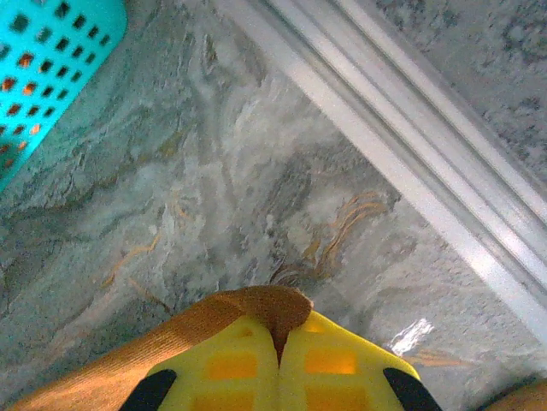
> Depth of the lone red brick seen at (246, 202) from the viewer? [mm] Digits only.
not in this picture
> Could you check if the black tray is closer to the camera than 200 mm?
black tray not visible
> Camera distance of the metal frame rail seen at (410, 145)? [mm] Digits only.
174
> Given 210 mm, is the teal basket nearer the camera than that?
yes
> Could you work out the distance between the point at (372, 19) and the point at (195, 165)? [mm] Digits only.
121
